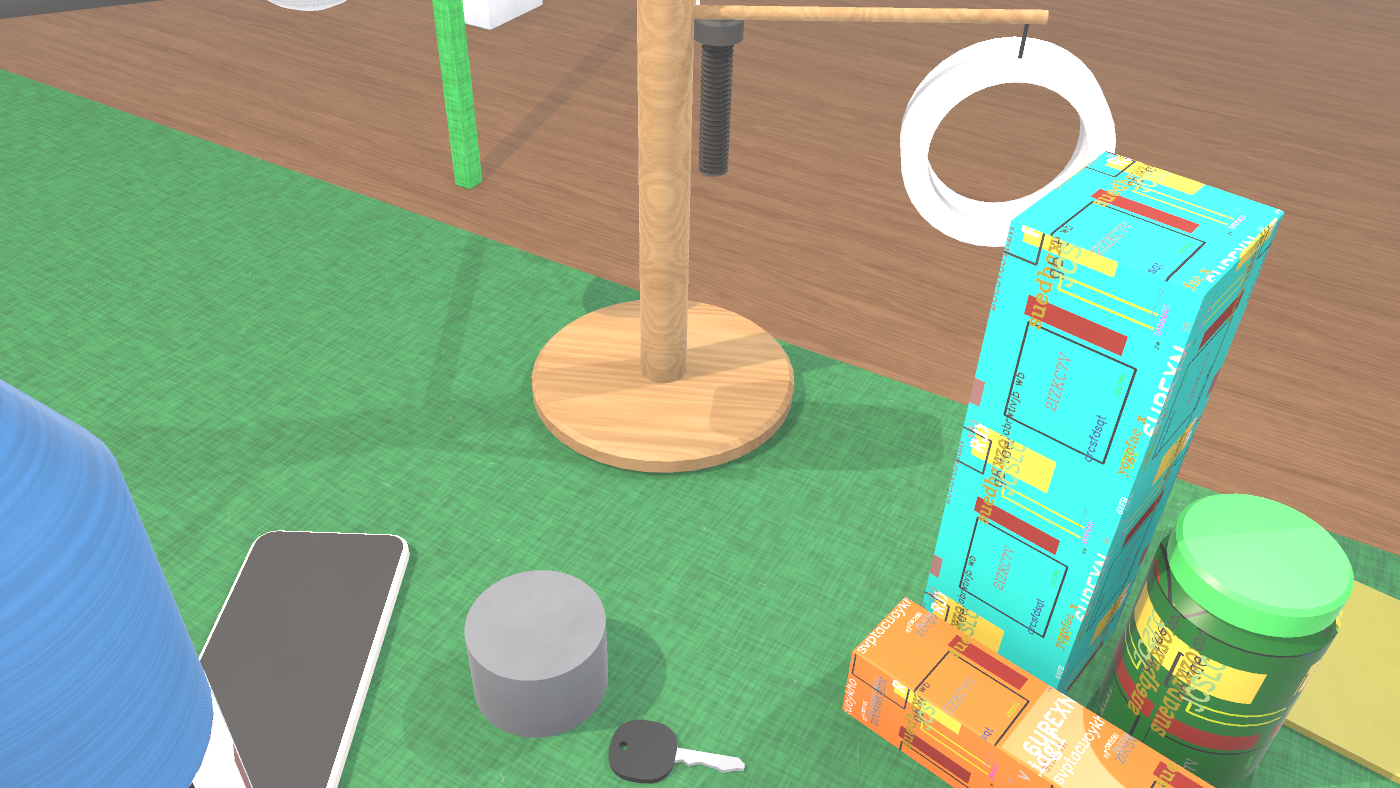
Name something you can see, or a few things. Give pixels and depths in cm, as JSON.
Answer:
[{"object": "cylinder", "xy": [537, 653], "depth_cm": 44.7}, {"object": "bolt", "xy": [716, 91], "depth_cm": 68.1}]

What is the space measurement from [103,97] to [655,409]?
236.4cm

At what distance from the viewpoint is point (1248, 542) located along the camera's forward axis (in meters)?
0.41

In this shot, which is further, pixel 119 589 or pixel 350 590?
pixel 350 590

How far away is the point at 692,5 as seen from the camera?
501 millimetres

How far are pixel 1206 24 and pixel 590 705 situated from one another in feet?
10.25

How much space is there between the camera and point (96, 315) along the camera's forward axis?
0.69m

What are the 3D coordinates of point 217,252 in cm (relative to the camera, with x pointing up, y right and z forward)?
(9.7, -33.0, 75.1)

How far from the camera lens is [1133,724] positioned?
44.7 centimetres

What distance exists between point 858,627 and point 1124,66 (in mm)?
2619

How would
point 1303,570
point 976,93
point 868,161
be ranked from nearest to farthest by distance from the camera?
1. point 1303,570
2. point 868,161
3. point 976,93

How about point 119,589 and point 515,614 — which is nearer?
point 119,589

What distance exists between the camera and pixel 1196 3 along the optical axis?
3.13m

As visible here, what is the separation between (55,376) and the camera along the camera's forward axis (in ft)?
2.10

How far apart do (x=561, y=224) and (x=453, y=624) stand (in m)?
1.63

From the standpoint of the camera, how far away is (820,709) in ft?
1.56

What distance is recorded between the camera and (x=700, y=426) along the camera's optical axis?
23.61 inches

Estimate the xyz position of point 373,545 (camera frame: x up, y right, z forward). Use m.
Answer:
(-0.074, -0.159, 0.533)
